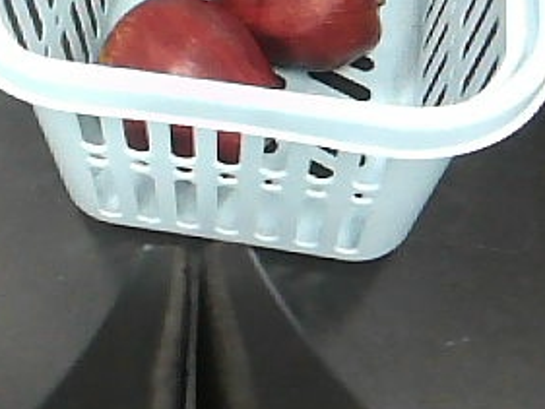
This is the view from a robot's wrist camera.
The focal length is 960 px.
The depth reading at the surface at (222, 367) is 94 millimeters.
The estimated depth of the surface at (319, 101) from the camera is 281 millimeters.
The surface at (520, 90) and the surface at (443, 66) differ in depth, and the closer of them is the surface at (520, 90).
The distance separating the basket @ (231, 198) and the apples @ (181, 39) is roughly 67 millimeters.
